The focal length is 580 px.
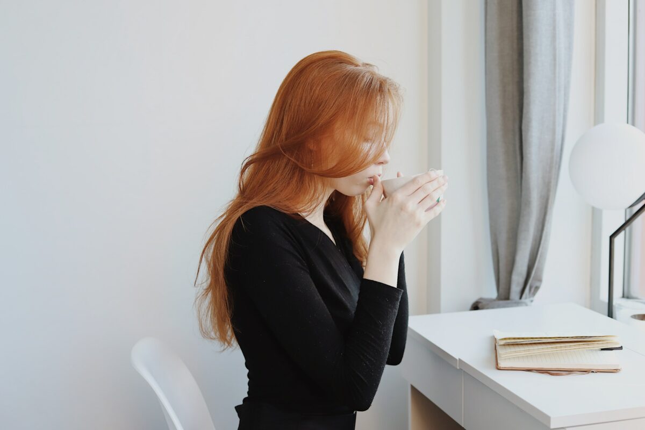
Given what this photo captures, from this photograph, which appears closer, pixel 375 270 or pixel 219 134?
pixel 375 270

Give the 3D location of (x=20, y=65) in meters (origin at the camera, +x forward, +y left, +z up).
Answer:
(1.55, 0.81, 0.40)

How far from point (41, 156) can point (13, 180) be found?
0.32 ft

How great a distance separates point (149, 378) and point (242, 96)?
890mm

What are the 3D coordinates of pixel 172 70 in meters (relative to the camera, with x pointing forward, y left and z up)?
(1.65, 0.43, 0.41)

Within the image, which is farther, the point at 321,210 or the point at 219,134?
the point at 219,134

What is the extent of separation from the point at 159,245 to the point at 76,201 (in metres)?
0.26

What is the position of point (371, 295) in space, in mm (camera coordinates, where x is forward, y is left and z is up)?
(989, -84, -138)

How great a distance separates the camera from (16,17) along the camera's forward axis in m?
1.54

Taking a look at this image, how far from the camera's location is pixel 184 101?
5.46 feet

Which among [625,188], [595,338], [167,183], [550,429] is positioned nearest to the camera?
[550,429]

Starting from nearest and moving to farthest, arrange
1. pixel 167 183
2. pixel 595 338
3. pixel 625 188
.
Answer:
1. pixel 595 338
2. pixel 625 188
3. pixel 167 183

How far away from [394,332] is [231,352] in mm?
718

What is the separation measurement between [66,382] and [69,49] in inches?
36.8

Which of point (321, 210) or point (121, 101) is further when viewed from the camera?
point (121, 101)

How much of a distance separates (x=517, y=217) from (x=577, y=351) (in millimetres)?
697

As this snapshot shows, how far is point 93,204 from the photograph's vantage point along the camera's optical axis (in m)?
1.62

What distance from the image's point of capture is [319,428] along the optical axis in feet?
3.53

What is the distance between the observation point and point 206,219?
172 cm

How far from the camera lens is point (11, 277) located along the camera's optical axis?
159 cm

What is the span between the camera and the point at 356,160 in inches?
41.2

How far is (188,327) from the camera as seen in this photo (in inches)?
68.0

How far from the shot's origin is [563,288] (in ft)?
6.28
